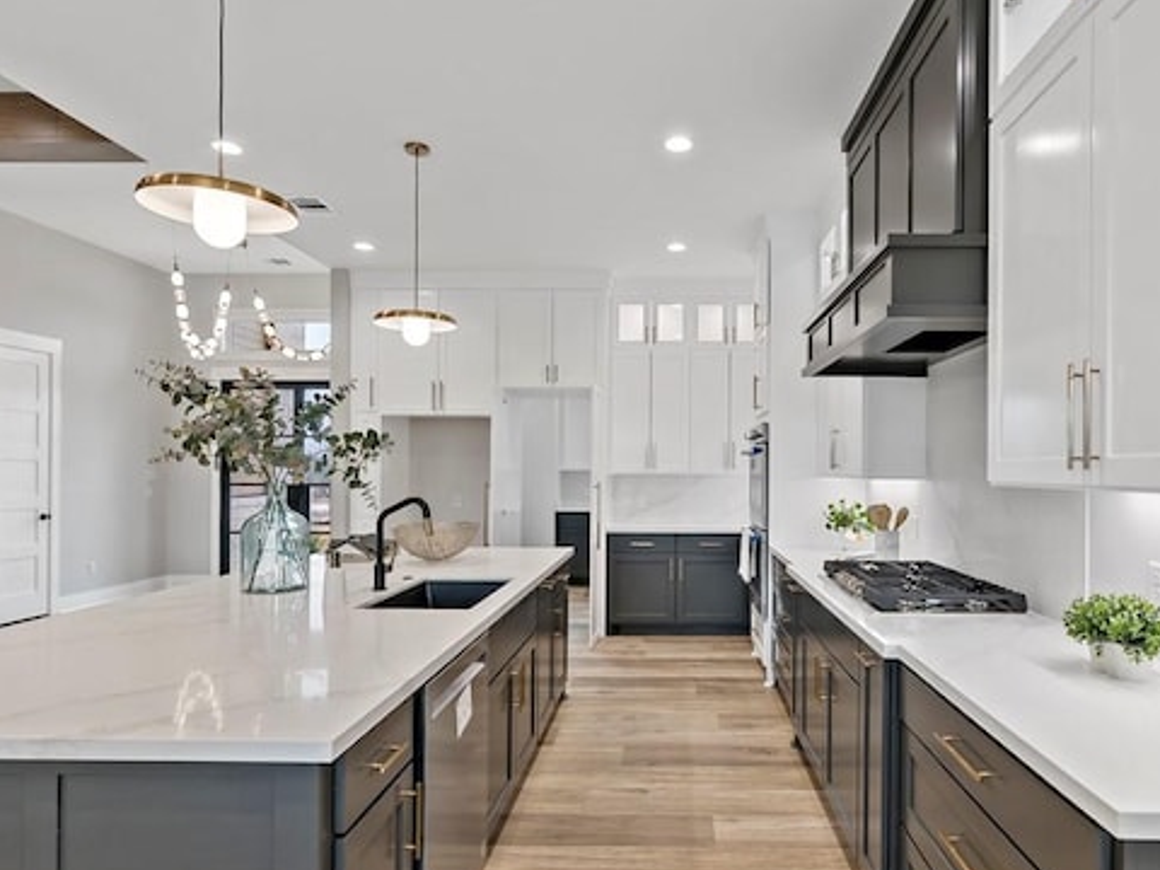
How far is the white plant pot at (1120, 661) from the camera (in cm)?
171.2
